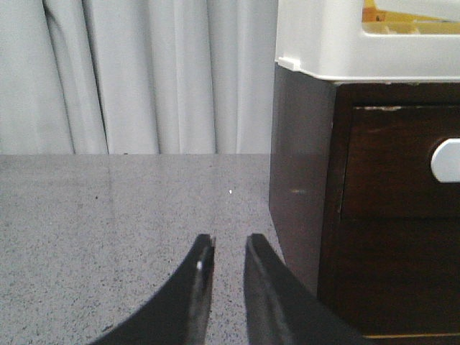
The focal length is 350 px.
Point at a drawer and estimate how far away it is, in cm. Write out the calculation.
Pixel: (390, 181)
Opposite edges: (400, 106), (400, 217)
Apparent span = 217 - 106 = 111 px
True span ≈ 7.9 cm
Distance = focal length × true span / apparent span = 350 × 7.9 / 111 = 24.9 cm
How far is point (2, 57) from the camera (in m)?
0.682
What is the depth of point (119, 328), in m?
0.065
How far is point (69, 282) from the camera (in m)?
0.370
